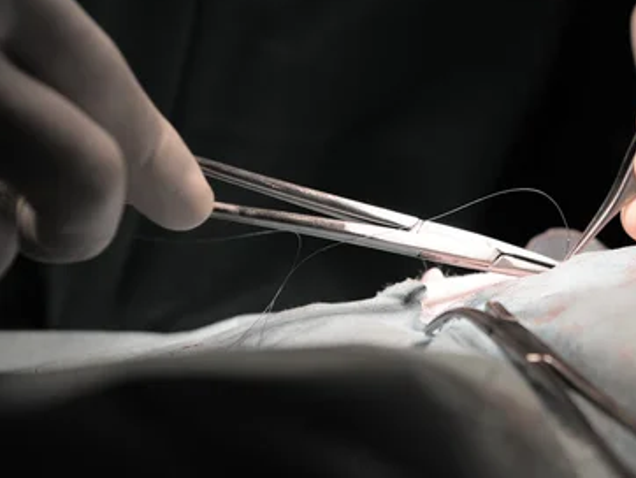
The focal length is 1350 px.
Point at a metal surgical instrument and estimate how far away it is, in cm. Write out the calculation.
Location: (369, 227)
Endpoints: (204, 174), (552, 266)
Span in pixels = √((552 - 204)² + (266 - 174)²) = 360 px
Actual span ≈ 8.5 cm
Distance from the camera = focal length · actual span / span in pixels = 1350 · 8.5 / 360 = 31.9 cm
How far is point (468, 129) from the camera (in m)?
0.427
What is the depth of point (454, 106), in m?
0.423
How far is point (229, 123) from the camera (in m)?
0.307
